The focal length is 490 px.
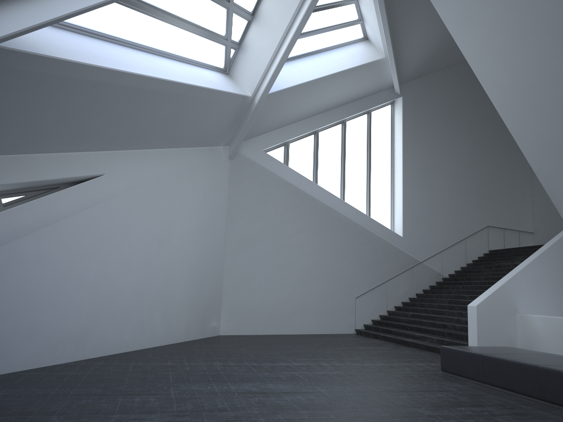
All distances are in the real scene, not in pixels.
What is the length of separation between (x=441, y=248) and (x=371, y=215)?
3495 mm

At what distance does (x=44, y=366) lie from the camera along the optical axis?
8273 mm

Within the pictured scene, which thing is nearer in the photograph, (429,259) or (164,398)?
(164,398)

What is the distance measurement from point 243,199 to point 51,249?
8029 mm

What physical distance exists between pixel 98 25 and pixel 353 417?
7937 millimetres

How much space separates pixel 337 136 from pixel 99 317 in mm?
12115

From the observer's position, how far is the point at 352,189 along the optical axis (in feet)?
62.6

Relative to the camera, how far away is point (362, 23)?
1672 cm

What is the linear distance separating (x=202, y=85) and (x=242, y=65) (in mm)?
2765

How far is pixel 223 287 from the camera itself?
15.2m

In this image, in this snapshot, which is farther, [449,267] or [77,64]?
[449,267]

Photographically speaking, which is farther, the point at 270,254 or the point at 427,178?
the point at 427,178

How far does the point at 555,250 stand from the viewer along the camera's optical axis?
1406 cm

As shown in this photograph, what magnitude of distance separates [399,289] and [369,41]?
9376mm

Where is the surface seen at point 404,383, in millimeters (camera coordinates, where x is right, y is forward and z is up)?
(2028, 8047, -2845)

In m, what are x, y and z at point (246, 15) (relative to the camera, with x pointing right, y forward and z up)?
(-0.92, 12.64, 5.08)

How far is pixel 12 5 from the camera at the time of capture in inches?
232

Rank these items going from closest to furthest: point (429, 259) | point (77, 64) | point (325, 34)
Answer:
1. point (77, 64)
2. point (325, 34)
3. point (429, 259)

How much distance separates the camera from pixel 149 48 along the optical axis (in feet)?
34.8

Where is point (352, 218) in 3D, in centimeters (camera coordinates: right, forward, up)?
(265, 1813, -30)

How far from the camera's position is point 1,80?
6779 mm

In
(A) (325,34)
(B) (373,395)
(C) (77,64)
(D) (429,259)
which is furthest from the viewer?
(D) (429,259)

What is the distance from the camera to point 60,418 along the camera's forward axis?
5.16 meters
